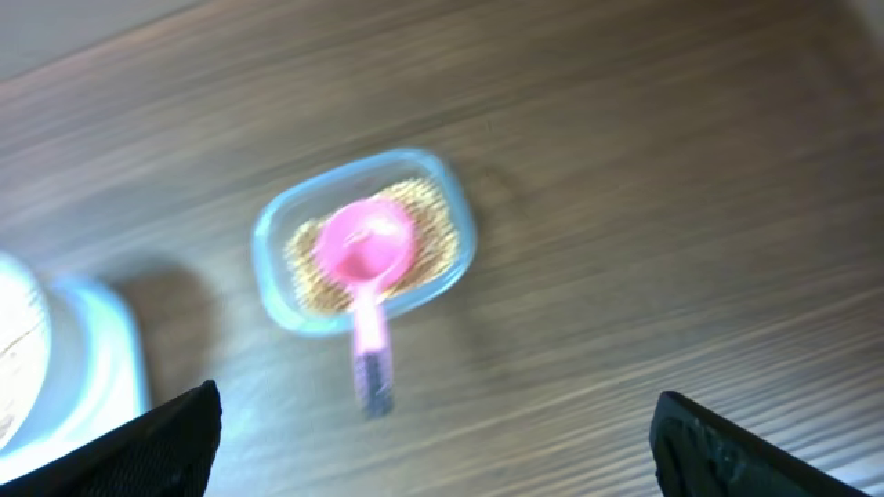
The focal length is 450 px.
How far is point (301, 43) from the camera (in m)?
0.468
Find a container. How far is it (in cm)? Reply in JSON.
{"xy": [363, 177], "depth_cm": 35.6}
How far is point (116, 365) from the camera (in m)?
0.385
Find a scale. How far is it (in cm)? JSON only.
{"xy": [93, 398], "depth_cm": 37.2}
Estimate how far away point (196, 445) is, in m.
0.085
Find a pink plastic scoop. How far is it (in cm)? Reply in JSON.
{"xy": [363, 250], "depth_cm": 36.1}
